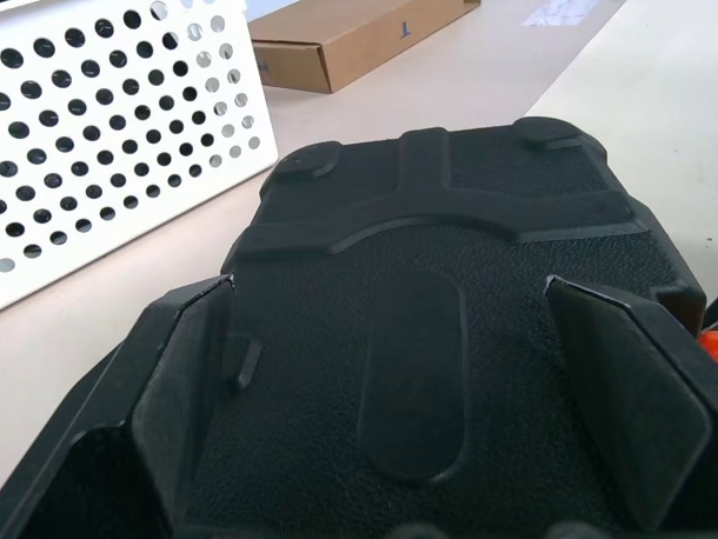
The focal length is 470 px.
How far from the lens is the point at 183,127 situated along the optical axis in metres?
0.273

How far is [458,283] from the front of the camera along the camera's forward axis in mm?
116

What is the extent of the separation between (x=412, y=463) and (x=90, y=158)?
24.2 centimetres

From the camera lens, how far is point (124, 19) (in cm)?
23.2

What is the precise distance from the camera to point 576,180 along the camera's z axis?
144 millimetres

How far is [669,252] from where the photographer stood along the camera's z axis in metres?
0.112

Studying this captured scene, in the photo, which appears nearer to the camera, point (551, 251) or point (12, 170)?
point (551, 251)

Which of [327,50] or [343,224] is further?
[327,50]

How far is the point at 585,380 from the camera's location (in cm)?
8.5

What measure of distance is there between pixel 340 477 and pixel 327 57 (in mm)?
384

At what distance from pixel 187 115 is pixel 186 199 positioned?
50mm

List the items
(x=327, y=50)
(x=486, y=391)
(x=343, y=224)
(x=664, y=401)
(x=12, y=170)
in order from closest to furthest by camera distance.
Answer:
(x=664, y=401), (x=486, y=391), (x=343, y=224), (x=12, y=170), (x=327, y=50)

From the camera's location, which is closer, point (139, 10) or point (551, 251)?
point (551, 251)

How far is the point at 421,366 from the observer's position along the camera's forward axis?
9.8 centimetres

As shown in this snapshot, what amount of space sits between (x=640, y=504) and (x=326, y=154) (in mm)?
153

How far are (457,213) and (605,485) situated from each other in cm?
8.2

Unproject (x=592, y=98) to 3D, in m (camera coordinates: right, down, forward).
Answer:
(0.152, -0.112, 0.304)

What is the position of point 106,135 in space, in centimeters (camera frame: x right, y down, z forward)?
(-13.5, -7.2, 24.6)

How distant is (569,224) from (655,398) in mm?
67

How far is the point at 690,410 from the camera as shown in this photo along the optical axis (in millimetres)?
61

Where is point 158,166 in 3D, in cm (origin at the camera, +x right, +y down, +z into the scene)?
(-11.7, -6.0, 27.0)

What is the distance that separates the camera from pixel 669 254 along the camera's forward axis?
11.1cm

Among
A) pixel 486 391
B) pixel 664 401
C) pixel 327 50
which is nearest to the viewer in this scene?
pixel 664 401
